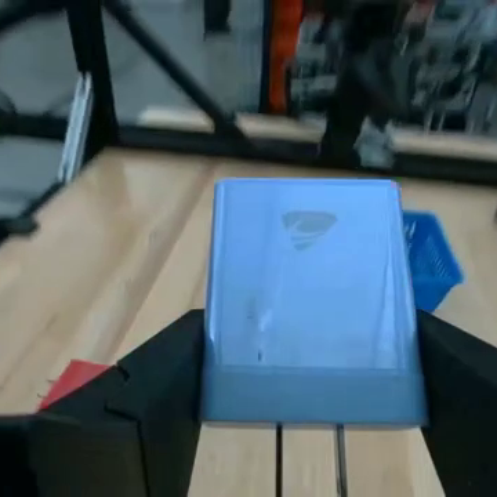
true width of the light blue block at column 307, row 282: 4.4 centimeters
depth reading for the light blue block at column 307, row 282: 9.7 centimeters
